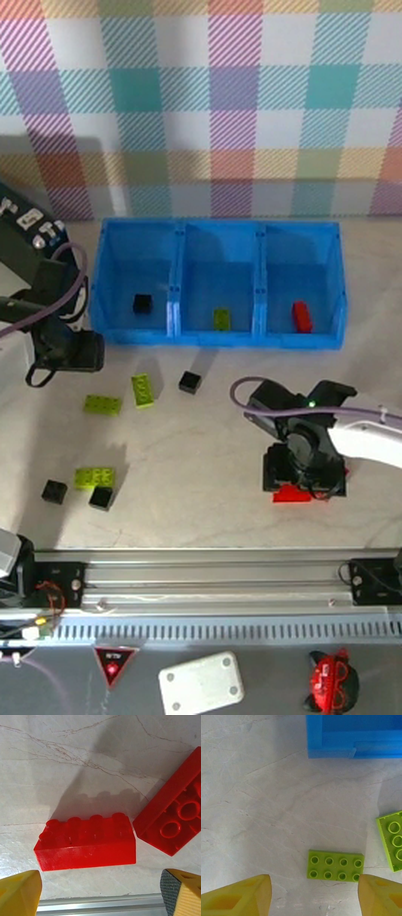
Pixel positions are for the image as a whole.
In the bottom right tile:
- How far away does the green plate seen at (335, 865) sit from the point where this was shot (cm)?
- I'd estimate 20.0 cm.
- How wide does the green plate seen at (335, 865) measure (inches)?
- Close to 1.3 in.
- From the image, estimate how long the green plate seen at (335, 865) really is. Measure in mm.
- I'd say 62 mm.
